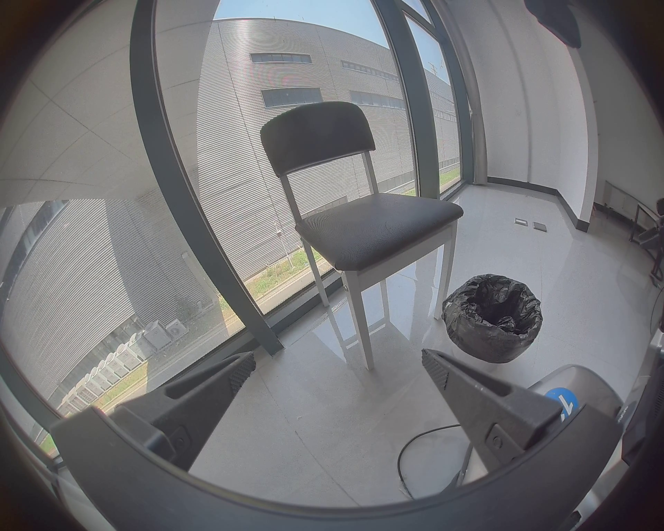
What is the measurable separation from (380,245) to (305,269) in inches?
23.19

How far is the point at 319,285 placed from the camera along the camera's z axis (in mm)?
763

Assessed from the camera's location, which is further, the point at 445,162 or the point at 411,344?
the point at 445,162

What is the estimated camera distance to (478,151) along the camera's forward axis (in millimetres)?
1689

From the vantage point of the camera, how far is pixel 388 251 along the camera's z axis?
317 millimetres

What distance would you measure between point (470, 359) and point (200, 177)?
106.9cm

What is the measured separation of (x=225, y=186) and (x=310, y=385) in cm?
74.1

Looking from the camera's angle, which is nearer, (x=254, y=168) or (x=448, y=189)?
(x=254, y=168)

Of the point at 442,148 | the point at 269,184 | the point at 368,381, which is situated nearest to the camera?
the point at 368,381

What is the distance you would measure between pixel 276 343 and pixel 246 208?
1.739 feet

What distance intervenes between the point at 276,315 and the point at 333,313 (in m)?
0.26

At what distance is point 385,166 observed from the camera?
1.02 meters

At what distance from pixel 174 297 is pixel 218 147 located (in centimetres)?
55.1

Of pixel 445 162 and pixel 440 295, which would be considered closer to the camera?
pixel 440 295

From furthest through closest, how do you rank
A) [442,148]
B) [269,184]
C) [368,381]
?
[442,148] > [269,184] > [368,381]

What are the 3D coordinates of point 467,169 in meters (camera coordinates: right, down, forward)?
(1.872, -1.354, 1.935)

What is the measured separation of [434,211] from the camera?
377mm

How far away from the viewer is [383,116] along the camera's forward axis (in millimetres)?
879

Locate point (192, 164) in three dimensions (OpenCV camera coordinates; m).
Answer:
(-0.452, -0.329, 0.434)

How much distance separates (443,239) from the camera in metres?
0.42

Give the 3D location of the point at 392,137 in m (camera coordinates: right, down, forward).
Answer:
(0.390, -0.847, 0.979)

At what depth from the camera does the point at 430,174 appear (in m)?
1.16

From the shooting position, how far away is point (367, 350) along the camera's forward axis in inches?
18.53
